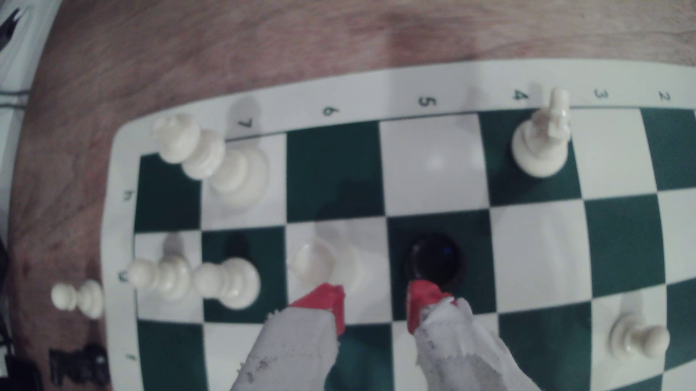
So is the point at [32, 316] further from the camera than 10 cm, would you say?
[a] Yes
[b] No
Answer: [a]
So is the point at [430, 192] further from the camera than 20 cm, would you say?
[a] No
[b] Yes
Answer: [a]
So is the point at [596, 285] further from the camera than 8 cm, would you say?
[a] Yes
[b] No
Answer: [a]
